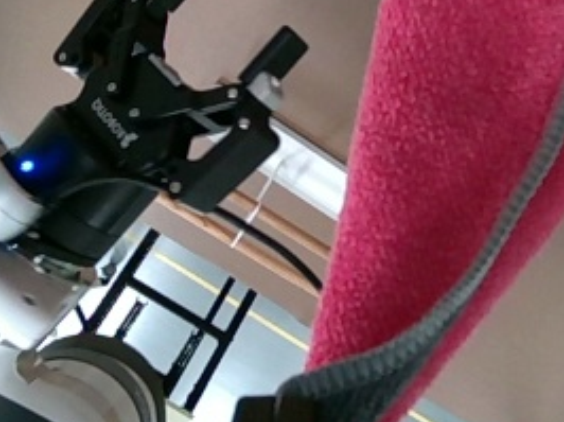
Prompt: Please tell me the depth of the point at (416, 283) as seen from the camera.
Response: 7.1 inches

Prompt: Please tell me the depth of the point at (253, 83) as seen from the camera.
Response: 18.9 inches

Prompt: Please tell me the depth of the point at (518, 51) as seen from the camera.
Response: 7.1 inches

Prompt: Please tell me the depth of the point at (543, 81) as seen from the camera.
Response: 7.0 inches

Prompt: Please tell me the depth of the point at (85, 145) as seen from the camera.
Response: 18.7 inches

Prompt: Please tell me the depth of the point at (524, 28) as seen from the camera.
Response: 7.1 inches

